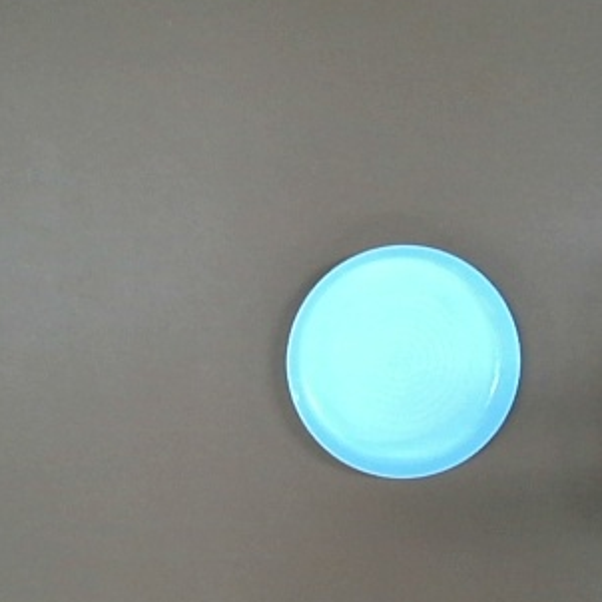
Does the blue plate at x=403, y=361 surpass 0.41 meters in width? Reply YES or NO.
NO
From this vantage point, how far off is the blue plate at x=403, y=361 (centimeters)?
62.9
